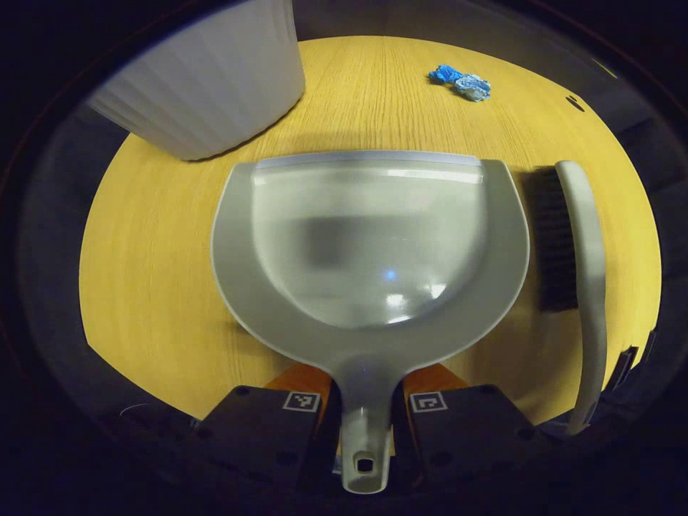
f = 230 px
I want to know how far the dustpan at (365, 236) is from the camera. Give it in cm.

14.1 cm

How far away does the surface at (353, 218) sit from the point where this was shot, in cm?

14.2 cm

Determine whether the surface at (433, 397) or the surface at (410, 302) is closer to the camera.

the surface at (433, 397)

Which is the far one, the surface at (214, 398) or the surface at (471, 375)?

the surface at (214, 398)

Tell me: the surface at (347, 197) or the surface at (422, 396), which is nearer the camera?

the surface at (422, 396)

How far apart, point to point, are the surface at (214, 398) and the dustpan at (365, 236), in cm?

21.3 cm

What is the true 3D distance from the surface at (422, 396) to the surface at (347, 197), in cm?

13.0 cm

